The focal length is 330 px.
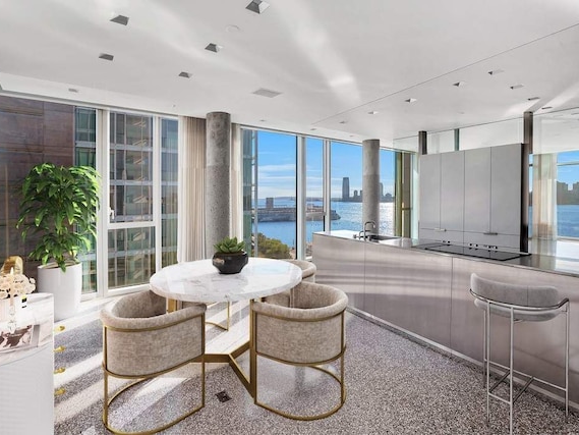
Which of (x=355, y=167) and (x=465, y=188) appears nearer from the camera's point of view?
(x=465, y=188)

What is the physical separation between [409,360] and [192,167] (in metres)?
3.99

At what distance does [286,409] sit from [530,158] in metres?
4.44

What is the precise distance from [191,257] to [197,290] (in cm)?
301

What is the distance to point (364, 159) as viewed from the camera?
7.12 m

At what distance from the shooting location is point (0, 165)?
3932 mm

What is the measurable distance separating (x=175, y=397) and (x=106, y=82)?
3263 mm

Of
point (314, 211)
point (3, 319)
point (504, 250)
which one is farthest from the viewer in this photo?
point (314, 211)

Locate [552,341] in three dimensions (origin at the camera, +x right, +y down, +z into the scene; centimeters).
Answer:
(193, 92, 248)

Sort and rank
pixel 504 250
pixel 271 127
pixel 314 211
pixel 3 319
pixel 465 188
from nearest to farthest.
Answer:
pixel 3 319
pixel 504 250
pixel 465 188
pixel 271 127
pixel 314 211

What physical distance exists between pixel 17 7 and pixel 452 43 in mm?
3196

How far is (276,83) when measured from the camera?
3612 mm

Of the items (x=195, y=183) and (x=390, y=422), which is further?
(x=195, y=183)

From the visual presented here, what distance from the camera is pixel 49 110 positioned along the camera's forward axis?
4.29 metres

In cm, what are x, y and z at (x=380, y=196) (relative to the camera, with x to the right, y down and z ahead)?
(195, -46, 714)

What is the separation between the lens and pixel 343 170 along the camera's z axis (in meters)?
7.55

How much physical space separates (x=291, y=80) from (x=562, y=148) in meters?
3.74

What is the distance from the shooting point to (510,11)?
88.2 inches

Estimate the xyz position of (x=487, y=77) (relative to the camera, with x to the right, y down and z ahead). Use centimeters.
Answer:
(202, -143, 342)

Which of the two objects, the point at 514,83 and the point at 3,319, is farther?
the point at 514,83

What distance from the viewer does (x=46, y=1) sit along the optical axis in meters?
2.08

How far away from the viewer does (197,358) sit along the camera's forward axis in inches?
89.5

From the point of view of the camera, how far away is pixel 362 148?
23.5ft
